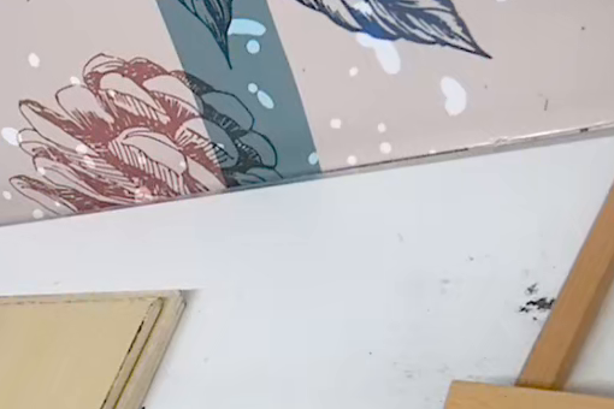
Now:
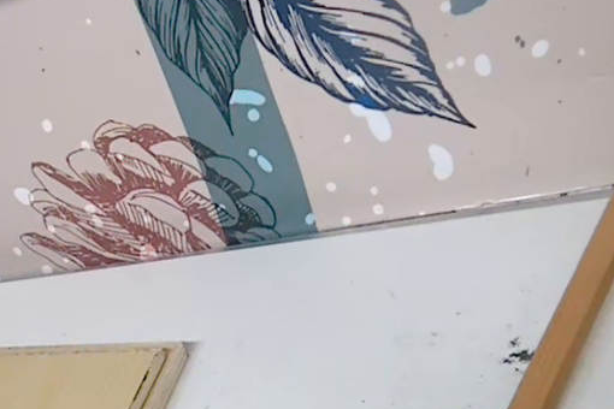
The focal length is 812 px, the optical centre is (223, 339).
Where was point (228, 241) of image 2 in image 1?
[227, 182]
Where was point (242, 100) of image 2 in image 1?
[241, 30]
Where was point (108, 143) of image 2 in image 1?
[99, 79]
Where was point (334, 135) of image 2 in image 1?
[339, 67]
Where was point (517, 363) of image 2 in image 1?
[535, 312]
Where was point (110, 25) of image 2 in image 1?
out of view
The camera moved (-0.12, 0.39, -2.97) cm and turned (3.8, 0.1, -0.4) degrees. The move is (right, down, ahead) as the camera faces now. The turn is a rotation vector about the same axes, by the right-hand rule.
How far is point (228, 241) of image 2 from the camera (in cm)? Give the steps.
In image 1: (227, 182)
Lens distortion: small, but non-square pixels can throw off triangulation
Depth: about 74.0 cm
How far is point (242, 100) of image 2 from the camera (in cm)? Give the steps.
In image 1: (241, 30)
Lens distortion: small, but non-square pixels can throw off triangulation
Depth: about 65.2 cm
